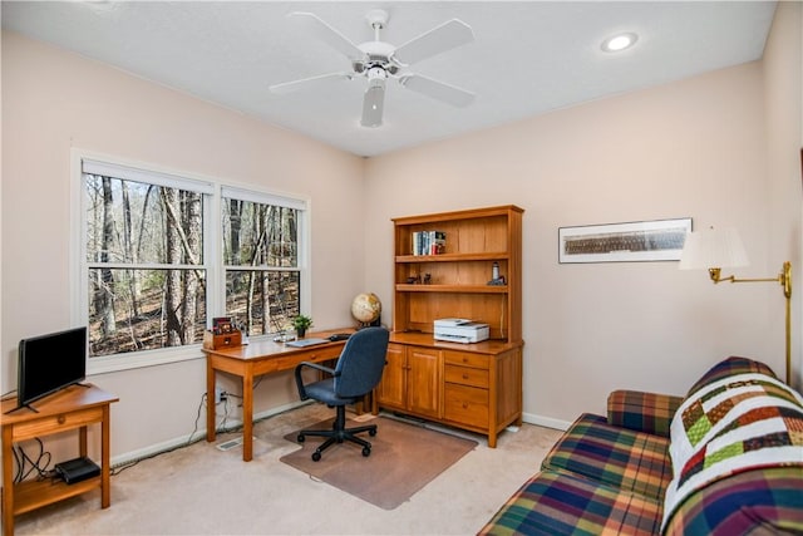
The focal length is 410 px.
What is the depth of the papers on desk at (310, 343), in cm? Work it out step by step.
Endpoints: (286, 346), (328, 339)
Physical size ≈ 36.4 cm
Size in the image = √((328 − 286)² + (346 − 339)²) = 43 px
Depth = focal length × physical size ÷ size in the image = 410 × 36.4 ÷ 43 = 347.1 cm
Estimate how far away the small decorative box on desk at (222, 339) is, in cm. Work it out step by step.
Endpoints: (203, 340), (242, 339)
Physical size ≈ 31.7 cm
Size in the image = √((242 − 203)² + (340 − 339)²) = 39 px
Depth = focal length × physical size ÷ size in the image = 410 × 31.7 ÷ 39 = 333.3 cm
